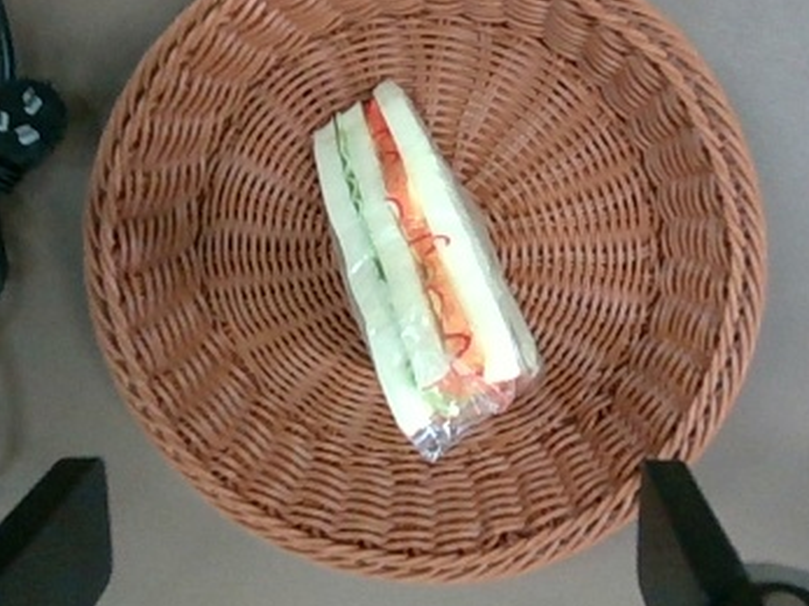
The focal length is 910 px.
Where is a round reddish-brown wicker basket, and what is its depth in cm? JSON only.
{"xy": [586, 127], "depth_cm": 41.0}
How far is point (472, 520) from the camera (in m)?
0.423
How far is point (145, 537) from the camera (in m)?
0.477
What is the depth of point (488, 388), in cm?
31.6
